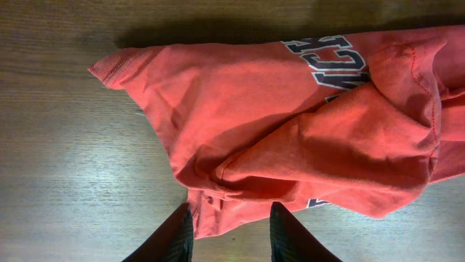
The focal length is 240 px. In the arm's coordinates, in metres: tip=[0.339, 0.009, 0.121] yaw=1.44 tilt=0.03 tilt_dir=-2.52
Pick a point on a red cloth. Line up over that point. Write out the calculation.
Red cloth: at (265, 145)
Spot straight below the gripper: (234, 122)
Offset right in the picture ≈ 0.024 m
Offset up in the picture ≈ -0.015 m
Picture right, in the arm's axes = (cos(yaw), sin(yaw)) = (cos(1.44), sin(1.44)) = (0.130, 0.991)
Picture up, in the arm's axes = (-sin(yaw), cos(yaw)) = (-0.991, 0.130)
Move = offset right × picture right + offset up × picture up = 0.024 × (0.130, 0.991) + (-0.015) × (-0.991, 0.130) = (0.018, 0.022) m
New position = tip + move = (0.339, 0.009) + (0.018, 0.022) = (0.357, 0.031) m
Length of the move = √(0.018² + 0.022²) = 0.028 m
Already lined up (within 0.02 m)? 0.028 ≥ 0.02, so no
